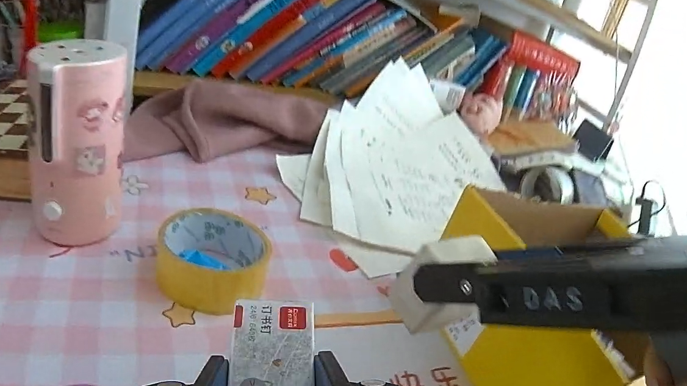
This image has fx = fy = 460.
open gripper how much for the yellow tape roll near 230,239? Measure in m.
0.085

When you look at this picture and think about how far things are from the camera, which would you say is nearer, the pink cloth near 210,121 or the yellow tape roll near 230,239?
yellow tape roll

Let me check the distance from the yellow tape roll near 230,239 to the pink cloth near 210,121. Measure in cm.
23.3

